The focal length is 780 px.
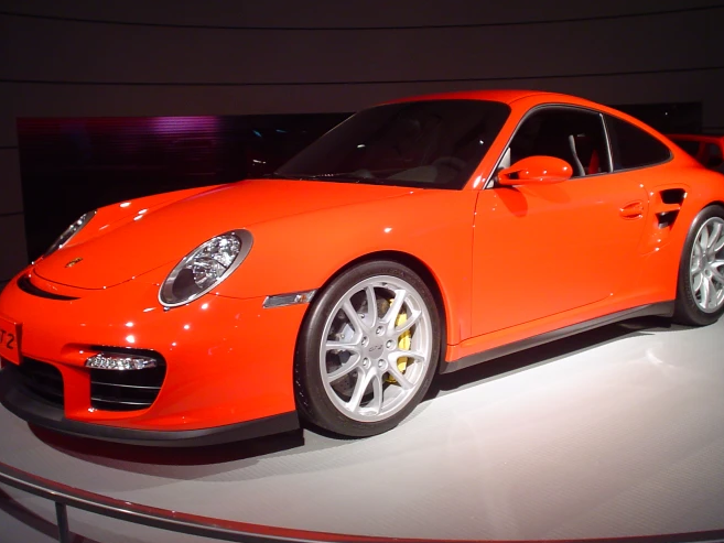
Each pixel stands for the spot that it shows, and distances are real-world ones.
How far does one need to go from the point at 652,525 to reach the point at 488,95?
215 centimetres

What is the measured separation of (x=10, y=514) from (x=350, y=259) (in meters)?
1.35

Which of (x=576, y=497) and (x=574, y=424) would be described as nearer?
(x=576, y=497)

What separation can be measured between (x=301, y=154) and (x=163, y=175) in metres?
3.28

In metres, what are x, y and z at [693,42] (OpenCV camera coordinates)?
(2.88, -1.99, 6.78)

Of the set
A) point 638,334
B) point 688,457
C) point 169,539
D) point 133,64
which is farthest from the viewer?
point 133,64

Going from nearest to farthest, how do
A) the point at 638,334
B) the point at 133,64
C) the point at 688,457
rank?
the point at 688,457 → the point at 638,334 → the point at 133,64

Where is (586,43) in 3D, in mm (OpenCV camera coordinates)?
(2030, -2060, 7048)

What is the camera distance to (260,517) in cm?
238

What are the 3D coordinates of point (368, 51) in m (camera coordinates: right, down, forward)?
(0.06, -1.99, 7.05)

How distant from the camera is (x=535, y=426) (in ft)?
9.91

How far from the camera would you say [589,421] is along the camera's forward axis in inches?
121

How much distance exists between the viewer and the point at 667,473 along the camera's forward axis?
262cm

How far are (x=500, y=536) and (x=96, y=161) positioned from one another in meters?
5.32

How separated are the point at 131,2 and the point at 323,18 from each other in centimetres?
164

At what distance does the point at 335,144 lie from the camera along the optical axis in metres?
3.87

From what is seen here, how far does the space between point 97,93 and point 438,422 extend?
14.8ft

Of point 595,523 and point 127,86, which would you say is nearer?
point 595,523

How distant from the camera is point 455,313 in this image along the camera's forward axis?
122 inches

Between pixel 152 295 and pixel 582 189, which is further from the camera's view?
pixel 582 189

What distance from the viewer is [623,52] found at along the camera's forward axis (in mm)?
7009

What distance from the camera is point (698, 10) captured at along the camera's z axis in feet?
22.0

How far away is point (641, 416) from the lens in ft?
10.2
